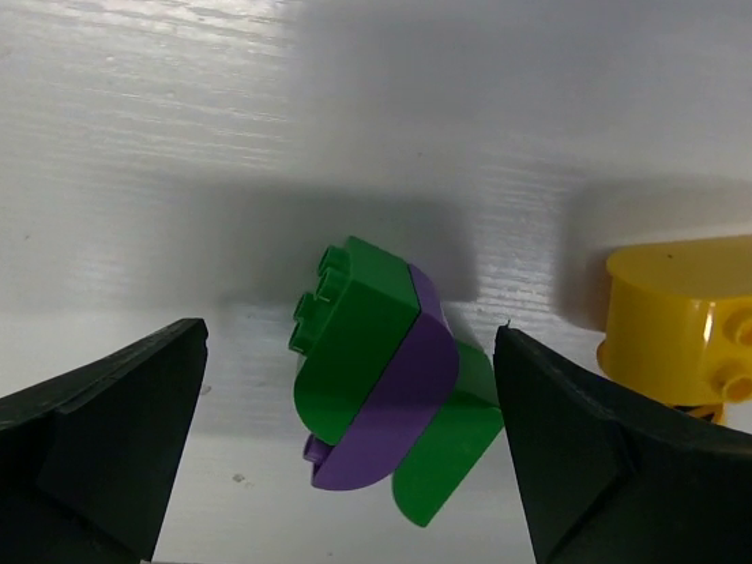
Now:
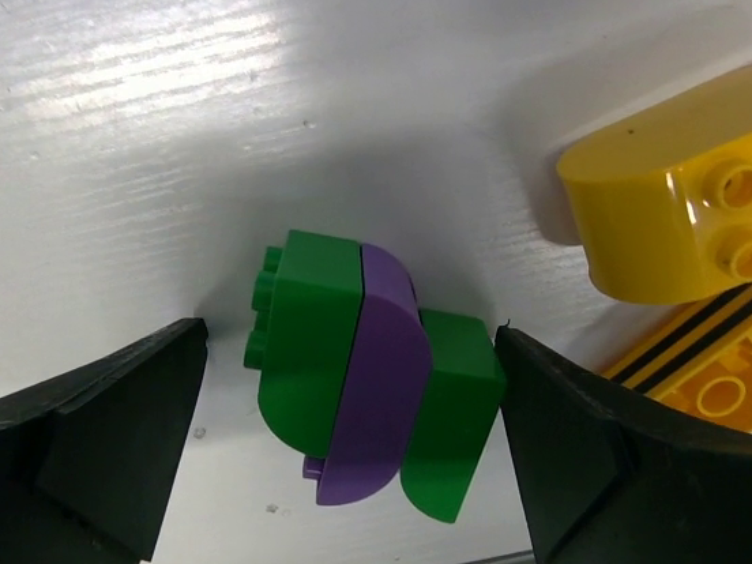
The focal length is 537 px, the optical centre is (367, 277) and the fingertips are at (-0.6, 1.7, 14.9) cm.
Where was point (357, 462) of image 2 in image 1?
[360, 455]
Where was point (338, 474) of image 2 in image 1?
[340, 462]
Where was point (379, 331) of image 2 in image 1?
[422, 345]
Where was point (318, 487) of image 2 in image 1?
[315, 469]
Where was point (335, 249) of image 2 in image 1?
[390, 264]
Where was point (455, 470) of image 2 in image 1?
[443, 479]
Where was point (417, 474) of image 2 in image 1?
[408, 477]
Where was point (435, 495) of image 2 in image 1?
[417, 498]
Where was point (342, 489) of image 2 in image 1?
[338, 477]
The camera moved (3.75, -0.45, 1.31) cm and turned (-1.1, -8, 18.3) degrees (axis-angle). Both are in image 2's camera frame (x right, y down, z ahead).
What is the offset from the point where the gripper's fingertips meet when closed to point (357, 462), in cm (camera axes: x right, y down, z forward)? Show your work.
In image 1: (360, 455)
Lens distortion: small
With the camera's turn undone = (360, 455) rotated by (1.1, 8, -18.3) degrees = (489, 428)
Disparity in x = 489 − 357 = 132 px
Pixels from centre = 489 − 367 = 122 px
Depth = (focal length × move right − pixels from centre × move ahead) ÷ disparity = (537 × 3.75 − 122 × 1.31) ÷ 132 = (2013.75 − 159.82) ÷ 132 = 1853.93 ÷ 132 = 14.0 cm
Right of the camera = (x − centre x) × depth ÷ focal length = (357 − 367) × 14.0 ÷ 537 = -0.3 cm
Down from the camera = (y − centre y) × depth ÷ focal length = (462 − 277) × 14.0 ÷ 537 = 4.8 cm
From the fingertips = (right, down, depth) − fingertips = (-0.3, 4.8, 14.0) − (-0.6, 1.7, 14.9) = (0.3, 3.1, -0.9) cm
Would the fingertips close on that exact spot? maybe
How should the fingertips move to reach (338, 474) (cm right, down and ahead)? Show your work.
In image 1: (340, 462)
Lens distortion: small
With the camera's turn undone = (340, 462) rotated by (1.1, 8, -18.3) degrees = (472, 440)
Disparity in x = 472 − 338 = 134 px
Pixels from centre = 472 − 367 = 105 px
Depth = (focal length × move right − pixels from centre × move ahead) ÷ disparity = (537 × 3.75 − 105 × 1.31) ÷ 134 = (2013.75 − 137.55) ÷ 134 = 1876.2 ÷ 134 = 14.0 cm
Right of the camera = (x − centre x) × depth ÷ focal length = (338 − 367) × 14.0 ÷ 537 = -0.8 cm
Down from the camera = (y − centre y) × depth ÷ focal length = (474 − 277) × 14.0 ÷ 537 = 5.1 cm
From the fingertips = (right, down, depth) − fingertips = (-0.8, 5.1, 14.0) − (-0.6, 1.7, 14.9) = (-0.2, 3.4, -0.9) cm
Would the fingertips close on that exact spot? maybe
